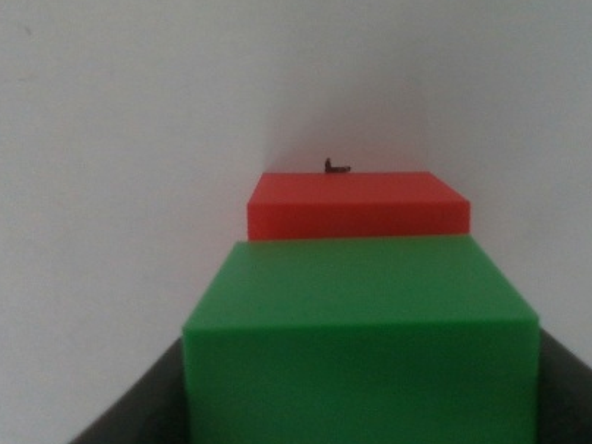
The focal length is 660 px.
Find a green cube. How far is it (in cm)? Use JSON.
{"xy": [362, 339], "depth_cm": 10.1}
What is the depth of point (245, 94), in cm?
18.4
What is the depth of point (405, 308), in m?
0.108
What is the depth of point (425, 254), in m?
0.143
